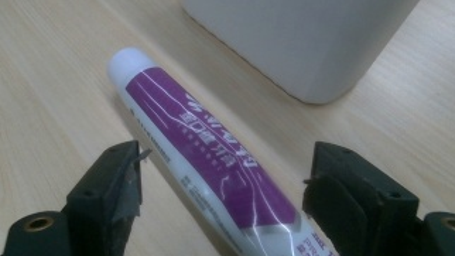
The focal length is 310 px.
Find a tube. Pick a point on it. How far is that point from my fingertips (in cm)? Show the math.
Where the fingertips would meet: pixel (221, 159), depth ≈ 11.2 cm
Tube: pixel (209, 163), depth ≈ 14.9 cm
Forward = object depth − fingertip depth = 14.9 − 11.2 = 3.7 cm
Right of the fingertips ≈ -0.3 cm
Down from the fingertips ≈ 0.4 cm
Straight-line distance = √(forward² + right² + down²) = √(3.7² + (-0.3)² + 0.4²) = 3.7 cm
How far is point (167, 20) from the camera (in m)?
0.237
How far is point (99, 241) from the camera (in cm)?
6.7
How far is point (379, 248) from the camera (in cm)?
7.0
